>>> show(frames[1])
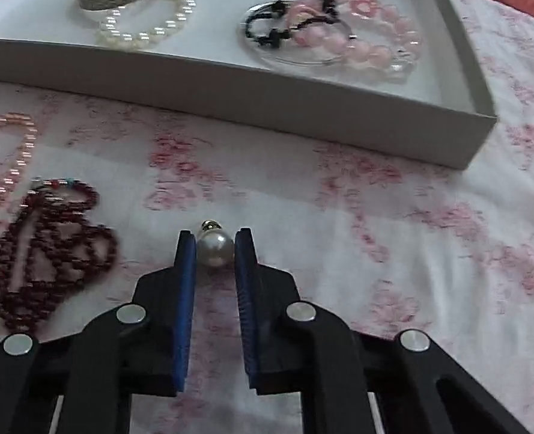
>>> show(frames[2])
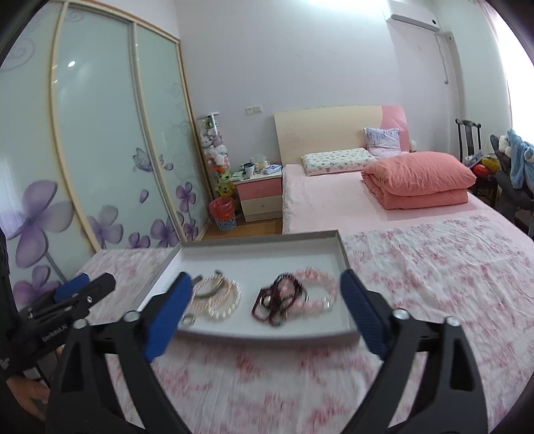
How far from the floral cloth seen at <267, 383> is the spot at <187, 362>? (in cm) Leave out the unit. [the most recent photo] 10.5
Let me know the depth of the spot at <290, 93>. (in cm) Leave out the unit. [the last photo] 185.4
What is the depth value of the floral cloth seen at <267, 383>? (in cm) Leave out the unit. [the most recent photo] 16.7
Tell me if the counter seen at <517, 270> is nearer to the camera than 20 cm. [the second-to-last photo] Yep.
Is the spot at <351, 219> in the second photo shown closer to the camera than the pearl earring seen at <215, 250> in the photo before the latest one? Nope.
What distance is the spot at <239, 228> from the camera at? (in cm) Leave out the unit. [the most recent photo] 206.6
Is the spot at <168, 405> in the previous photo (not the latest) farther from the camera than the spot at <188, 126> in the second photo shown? Nope.
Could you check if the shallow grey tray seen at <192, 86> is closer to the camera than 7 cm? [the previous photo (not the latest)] Nope.
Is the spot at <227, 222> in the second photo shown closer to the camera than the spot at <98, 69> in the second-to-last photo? Nope.
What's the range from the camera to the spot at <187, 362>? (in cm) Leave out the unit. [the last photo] 19.8
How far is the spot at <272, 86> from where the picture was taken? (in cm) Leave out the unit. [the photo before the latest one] 13.6
